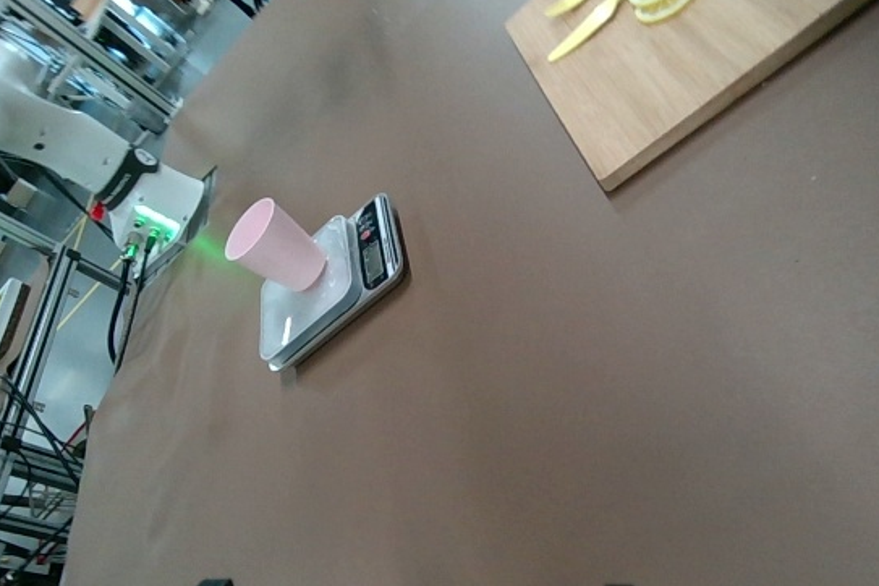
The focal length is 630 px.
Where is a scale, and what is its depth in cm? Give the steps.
Position in the image: (361, 245)
Endpoints: (261, 334), (399, 224)
Apparent size = √((399 − 261)² + (334 − 224)²) = 176 px
Physical size ≈ 20.2 cm
Distance from the camera = focal length × physical size / apparent size = 630 × 20.2 / 176 = 72.3 cm
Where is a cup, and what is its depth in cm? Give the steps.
Position in the image: (269, 243)
Endpoints: (236, 222), (324, 266)
Apparent size = √((324 − 236)² + (266 − 222)²) = 98 px
Physical size ≈ 10.4 cm
Distance from the camera = focal length × physical size / apparent size = 630 × 10.4 / 98 = 66.9 cm
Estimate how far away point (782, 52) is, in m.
0.448
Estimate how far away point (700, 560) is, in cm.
34.3
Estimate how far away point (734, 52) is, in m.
0.470
